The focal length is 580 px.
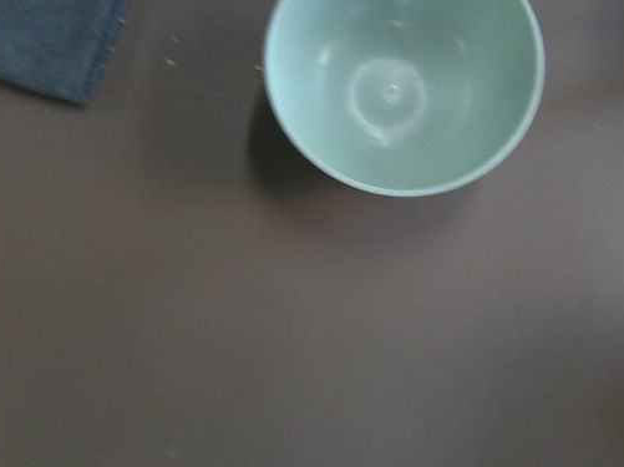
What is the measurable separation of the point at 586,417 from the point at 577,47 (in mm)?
214

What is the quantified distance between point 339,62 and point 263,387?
0.184 meters

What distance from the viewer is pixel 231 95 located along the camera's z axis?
1.076 ft

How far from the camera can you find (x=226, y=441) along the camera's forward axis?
0.317 metres

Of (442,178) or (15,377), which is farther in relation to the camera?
(15,377)

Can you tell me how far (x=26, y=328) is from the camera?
1.049 feet

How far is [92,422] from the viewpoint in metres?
0.317

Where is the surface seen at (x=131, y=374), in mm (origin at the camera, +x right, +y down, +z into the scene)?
(-97, 76, 319)

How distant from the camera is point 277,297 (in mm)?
321

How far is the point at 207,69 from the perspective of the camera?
1.079 feet

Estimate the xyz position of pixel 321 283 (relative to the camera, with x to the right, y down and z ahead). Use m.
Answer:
(0.006, 0.028, 0.322)

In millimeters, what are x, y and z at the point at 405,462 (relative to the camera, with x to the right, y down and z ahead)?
(51, 125, 316)

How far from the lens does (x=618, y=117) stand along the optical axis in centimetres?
32.8

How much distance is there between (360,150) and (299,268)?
0.242 feet

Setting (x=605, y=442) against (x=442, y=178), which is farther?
(x=605, y=442)

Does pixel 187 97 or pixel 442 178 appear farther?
pixel 187 97

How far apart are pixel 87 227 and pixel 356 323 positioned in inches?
6.18

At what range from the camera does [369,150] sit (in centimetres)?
31.7

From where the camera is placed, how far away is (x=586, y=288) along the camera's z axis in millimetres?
322

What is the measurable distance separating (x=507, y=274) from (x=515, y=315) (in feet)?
0.077

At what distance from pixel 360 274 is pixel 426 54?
0.426ft
